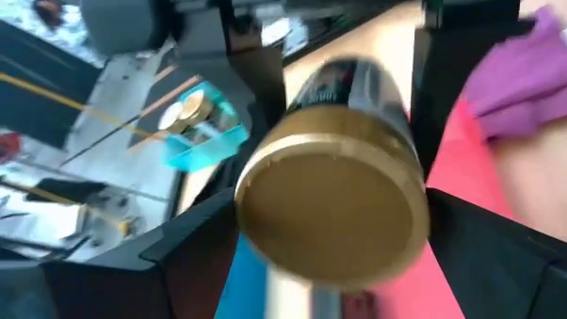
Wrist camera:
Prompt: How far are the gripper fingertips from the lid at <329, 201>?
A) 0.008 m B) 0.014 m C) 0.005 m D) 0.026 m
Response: D

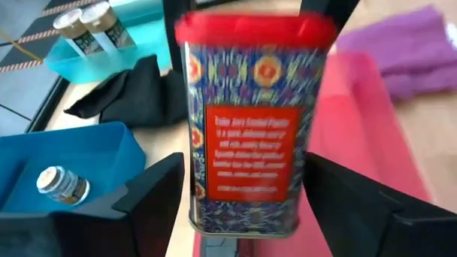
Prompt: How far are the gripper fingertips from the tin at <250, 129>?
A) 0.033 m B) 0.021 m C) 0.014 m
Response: A

